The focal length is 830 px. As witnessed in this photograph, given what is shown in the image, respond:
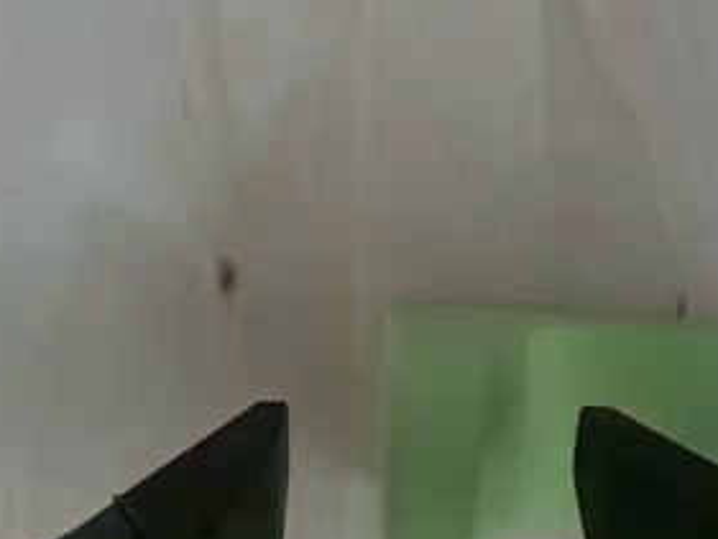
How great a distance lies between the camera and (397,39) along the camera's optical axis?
127 mm

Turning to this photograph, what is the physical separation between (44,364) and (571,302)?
0.277 ft

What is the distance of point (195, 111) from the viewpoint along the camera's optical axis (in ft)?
0.412

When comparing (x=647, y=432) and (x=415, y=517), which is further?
(x=415, y=517)

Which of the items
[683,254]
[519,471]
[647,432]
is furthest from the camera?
[683,254]

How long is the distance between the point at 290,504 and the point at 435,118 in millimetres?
66

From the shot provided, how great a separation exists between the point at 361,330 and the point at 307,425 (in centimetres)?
1.8

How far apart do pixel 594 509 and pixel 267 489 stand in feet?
0.125

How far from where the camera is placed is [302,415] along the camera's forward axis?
0.133 m

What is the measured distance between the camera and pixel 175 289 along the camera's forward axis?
5.06 inches

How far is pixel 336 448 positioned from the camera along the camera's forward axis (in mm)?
134

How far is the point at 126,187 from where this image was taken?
126 mm

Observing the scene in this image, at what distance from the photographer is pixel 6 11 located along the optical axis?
0.121 metres

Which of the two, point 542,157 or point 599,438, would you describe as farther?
point 542,157

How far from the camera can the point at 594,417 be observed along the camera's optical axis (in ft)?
0.327

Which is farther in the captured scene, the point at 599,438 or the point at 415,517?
the point at 415,517

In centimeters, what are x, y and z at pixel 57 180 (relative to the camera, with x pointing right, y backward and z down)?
(-4.5, -12.5, -1.3)

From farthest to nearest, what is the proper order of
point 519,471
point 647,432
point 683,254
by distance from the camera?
point 683,254
point 519,471
point 647,432

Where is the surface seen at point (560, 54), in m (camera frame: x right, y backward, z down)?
(0.032, -0.130, -0.033)

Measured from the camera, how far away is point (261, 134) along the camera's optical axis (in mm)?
127

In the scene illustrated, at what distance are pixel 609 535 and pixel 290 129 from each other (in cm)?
7.4

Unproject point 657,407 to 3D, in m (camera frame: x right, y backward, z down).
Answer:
(0.041, -0.113, 0.019)
